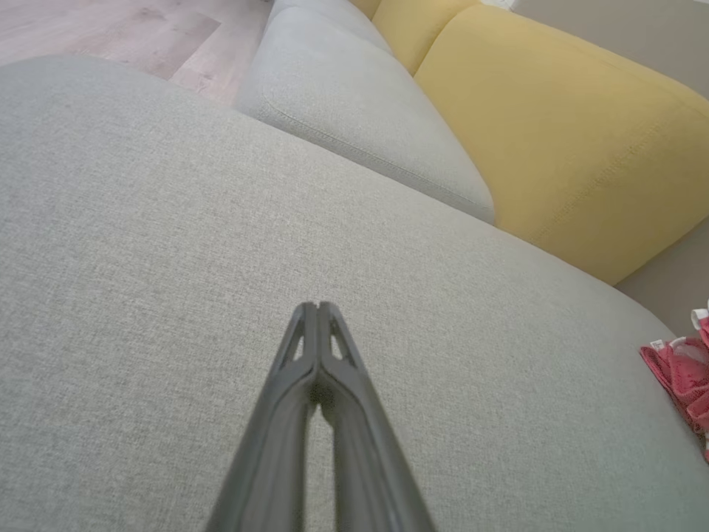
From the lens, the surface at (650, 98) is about 671 millimeters away.
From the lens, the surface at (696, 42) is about 927 millimeters away.
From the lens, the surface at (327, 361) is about 78 millimeters away.
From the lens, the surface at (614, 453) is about 311 millimeters away.
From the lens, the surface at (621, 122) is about 687 millimeters away.
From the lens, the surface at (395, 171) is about 685 millimeters away.
